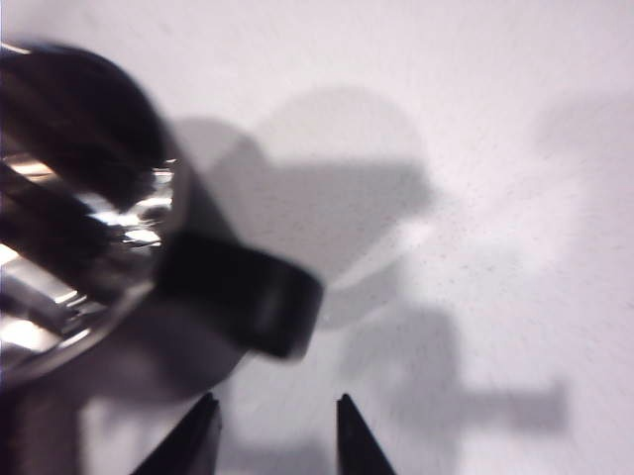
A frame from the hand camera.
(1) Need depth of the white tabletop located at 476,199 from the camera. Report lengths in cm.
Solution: 20.7 centimeters.
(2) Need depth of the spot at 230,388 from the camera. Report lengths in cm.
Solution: 18.6 centimeters.
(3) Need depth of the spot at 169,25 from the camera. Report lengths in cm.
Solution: 25.4 centimeters.
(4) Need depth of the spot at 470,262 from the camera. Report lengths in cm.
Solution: 19.7 centimeters.
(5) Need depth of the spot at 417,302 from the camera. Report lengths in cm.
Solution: 19.3 centimeters.
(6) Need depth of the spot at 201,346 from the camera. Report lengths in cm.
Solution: 14.4 centimeters.
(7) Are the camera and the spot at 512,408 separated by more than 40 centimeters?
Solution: No.
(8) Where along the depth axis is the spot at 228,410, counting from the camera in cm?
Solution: 18.4 centimeters.
